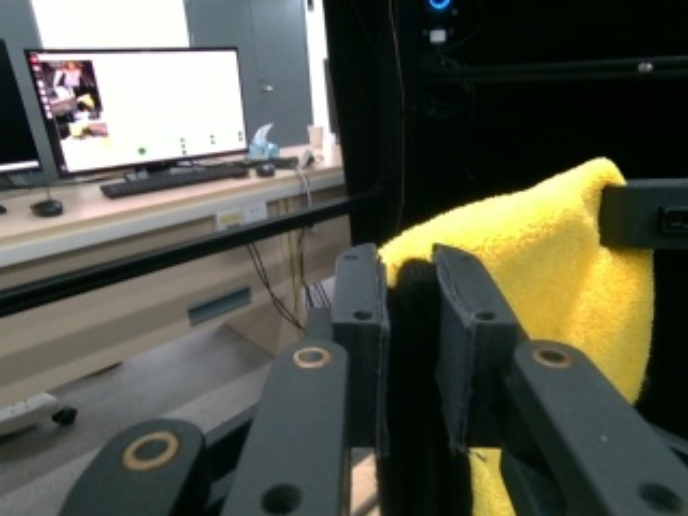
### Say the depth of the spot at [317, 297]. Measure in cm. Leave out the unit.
176.2

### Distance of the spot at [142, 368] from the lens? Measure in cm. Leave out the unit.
188.8

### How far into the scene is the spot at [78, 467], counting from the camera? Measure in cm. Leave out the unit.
140.9

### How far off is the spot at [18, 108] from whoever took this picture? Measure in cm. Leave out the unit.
136.1

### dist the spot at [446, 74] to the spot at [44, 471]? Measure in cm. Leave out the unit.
164.2

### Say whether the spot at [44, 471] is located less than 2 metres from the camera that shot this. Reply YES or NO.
YES

